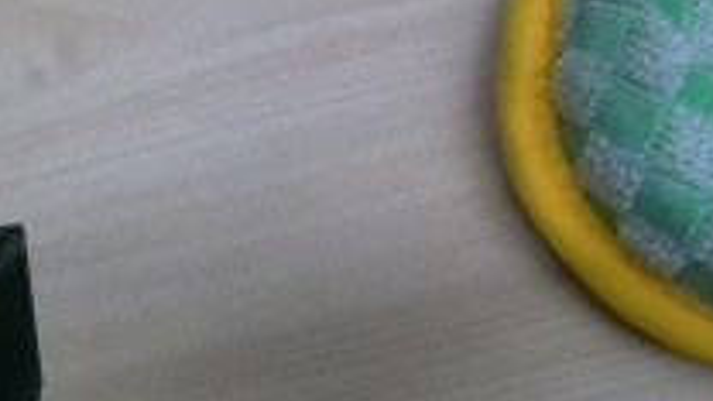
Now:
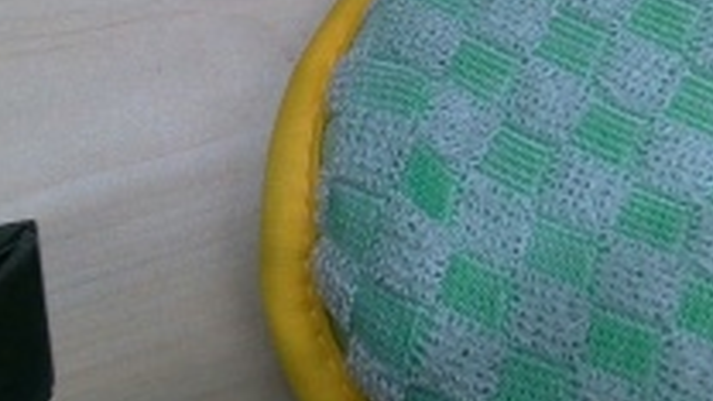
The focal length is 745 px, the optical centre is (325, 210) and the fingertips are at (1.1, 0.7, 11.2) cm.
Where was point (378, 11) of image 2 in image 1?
out of view
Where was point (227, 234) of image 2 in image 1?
[457, 71]
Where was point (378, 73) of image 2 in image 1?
out of view
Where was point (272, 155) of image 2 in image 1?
out of view
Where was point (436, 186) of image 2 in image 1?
[677, 4]
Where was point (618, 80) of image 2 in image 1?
out of view
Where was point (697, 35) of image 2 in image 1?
out of view
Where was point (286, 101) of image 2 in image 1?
out of view
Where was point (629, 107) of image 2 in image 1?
out of view
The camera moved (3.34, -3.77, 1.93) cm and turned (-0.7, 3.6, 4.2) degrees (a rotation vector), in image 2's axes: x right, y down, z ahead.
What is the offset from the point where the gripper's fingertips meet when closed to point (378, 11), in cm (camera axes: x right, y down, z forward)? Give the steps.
Match in image 1: out of view, so can't triangulate
Depth by eye ≈ 12.4 cm
Right of the camera = (x - centre x) · depth / focal length = (378 - 325) · 12.4 / 745 = 0.9 cm
Down from the camera = (y - centre y) · depth / focal length = (11 - 210) · 12.4 / 745 = -3.3 cm
Offset = (right, down, depth) - fingertips = (0.9, -3.3, 12.4) - (1.1, 0.7, 11.2) = (-0.2, -4.0, 1.2) cm
Between the fingers? no
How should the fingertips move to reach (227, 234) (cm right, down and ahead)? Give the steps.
Match in image 1: (457, 71)
Lens distortion: small
With the camera's turn undone = (457, 71) rotated by (0.7, -3.6, -4.2) degrees = (399, 55)
Shift in y = 55 - 234 = -179 px
Pixels from centre = 55 - 210 = -155 px
Depth = (focal length · move down - pixels from centre · move ahead) / shift = (745 · (-3.77) - (-155) · 1.93) / (-179) = (-2808.65 - (-299.15)) / (-179) = -2509.5 / (-179) = 14.0 cm
Right of the camera = (x - centre x) · depth / focal length = (227 - 325) · 14.0 / 745 = -1.8 cm
Down from the camera = (y - centre y) · depth / focal length = (234 - 210) · 14.0 / 745 = 0.5 cm
Offset = (right, down, depth) - fingertips = (-1.8, 0.5, 14.0) - (1.1, 0.7, 11.2) = (-2.9, -0.2, 2.8) cm
Between the fingers? no
